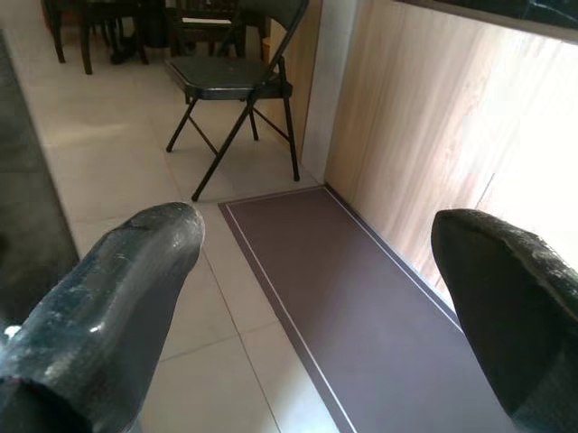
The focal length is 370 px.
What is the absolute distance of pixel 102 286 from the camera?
0.200 feet

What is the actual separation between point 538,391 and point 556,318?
15 mm

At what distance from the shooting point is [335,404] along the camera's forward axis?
85.4 cm

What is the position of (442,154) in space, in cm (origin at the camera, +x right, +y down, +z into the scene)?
(43.5, -16.5, 104.5)

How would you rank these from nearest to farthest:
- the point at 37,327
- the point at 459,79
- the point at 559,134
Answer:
the point at 37,327, the point at 559,134, the point at 459,79

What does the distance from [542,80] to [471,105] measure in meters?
0.162

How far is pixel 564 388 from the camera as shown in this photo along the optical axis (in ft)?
0.202

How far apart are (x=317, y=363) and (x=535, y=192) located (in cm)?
66.3

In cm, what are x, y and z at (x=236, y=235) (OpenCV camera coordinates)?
(-18.4, 8.0, 126.4)

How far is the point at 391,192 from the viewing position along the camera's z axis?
1.256 m

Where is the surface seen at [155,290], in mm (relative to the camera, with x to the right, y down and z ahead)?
(-25, 15, 69)

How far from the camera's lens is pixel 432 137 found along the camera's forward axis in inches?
41.98

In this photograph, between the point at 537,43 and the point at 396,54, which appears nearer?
the point at 537,43

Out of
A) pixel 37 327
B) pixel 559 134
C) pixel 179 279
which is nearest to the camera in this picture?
pixel 37 327

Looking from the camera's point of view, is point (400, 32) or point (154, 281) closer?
point (154, 281)

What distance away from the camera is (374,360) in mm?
954

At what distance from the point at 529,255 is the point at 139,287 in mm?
72

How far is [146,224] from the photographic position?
0.257 feet

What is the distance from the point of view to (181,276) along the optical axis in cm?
8.6

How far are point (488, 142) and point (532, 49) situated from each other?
221 mm

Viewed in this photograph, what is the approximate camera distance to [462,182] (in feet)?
3.290

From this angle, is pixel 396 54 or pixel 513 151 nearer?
pixel 513 151

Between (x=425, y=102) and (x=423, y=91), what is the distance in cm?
3.3
